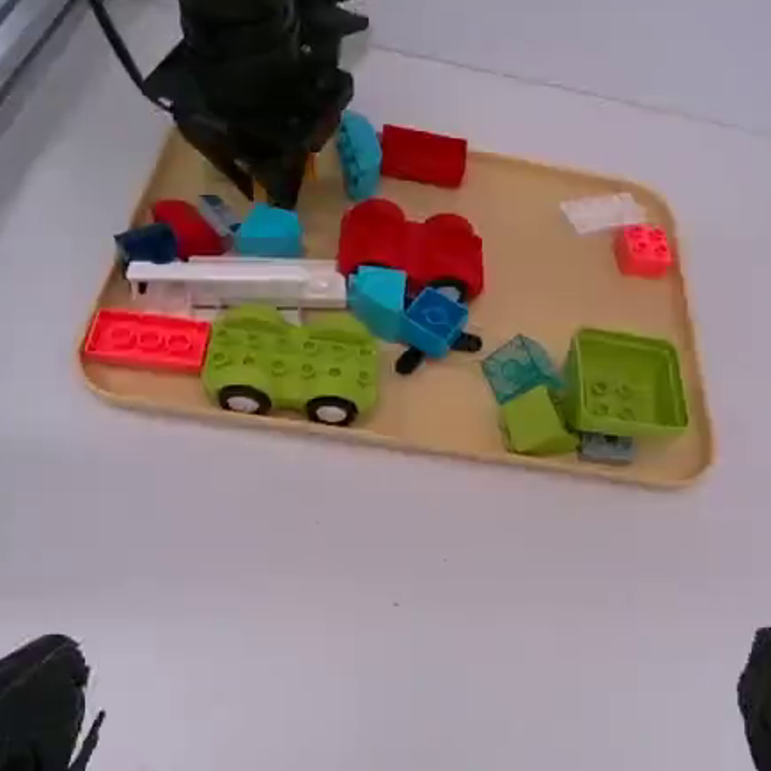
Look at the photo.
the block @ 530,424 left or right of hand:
Right
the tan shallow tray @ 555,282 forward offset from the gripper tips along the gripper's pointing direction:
411 mm
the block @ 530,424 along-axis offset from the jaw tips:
285 mm
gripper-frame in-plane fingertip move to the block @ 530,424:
65 mm to the right / 105 mm down
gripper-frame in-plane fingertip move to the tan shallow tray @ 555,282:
97 mm to the right / 56 mm down
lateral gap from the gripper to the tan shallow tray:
97 mm to the right
